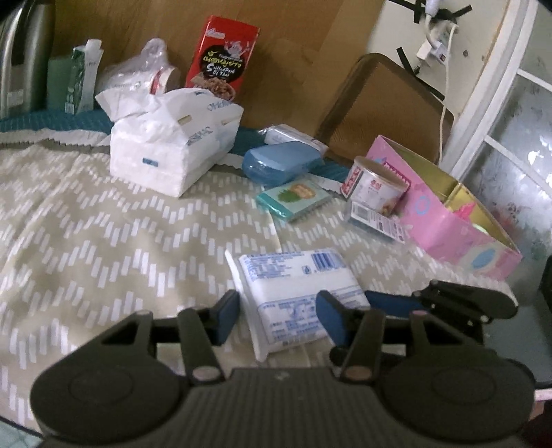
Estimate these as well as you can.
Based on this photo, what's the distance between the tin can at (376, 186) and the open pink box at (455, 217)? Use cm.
11 cm

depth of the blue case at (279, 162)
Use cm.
26 cm

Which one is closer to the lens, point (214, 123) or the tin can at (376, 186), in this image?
point (214, 123)

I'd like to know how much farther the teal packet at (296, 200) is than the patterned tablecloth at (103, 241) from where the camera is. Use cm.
11 cm

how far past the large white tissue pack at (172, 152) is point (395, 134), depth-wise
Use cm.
36 cm

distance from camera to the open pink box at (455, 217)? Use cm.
27 cm

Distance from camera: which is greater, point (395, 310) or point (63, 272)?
point (395, 310)

